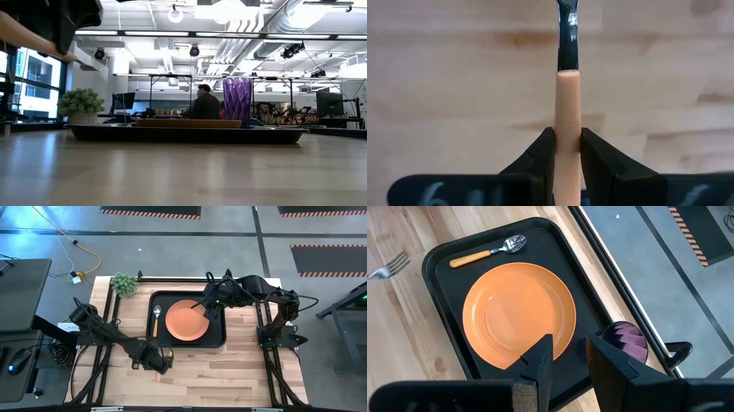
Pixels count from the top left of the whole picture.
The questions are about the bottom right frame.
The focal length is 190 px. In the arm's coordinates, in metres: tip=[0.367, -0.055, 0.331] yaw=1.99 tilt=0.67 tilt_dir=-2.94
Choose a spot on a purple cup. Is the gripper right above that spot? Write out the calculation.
Purple cup: pixel (626, 340)
Where the gripper would land: (533, 358)
Error right in the image ~ 0.159 m
Error up in the image ~ 0.029 m
Image right, in the arm's axes = (cos(yaw), sin(yaw)) = (cos(1.99), sin(1.99)) = (-0.407, 0.913)
Image up, in the arm's axes = (-sin(yaw), cos(yaw)) = (-0.913, -0.407)
Move = error right * image right + error up * image up = 0.159 * (-0.407, 0.913) + 0.029 * (-0.913, -0.407) = (-0.091, 0.133) m
Target = tip + move = (0.367, -0.055) + (-0.091, 0.133) = (0.276, 0.078) m
Distance to move = sqrt((-0.091)**2 + 0.133**2) = 0.161 m
Lined up (within 0.02 m)? 0.161 >= 0.02, so no
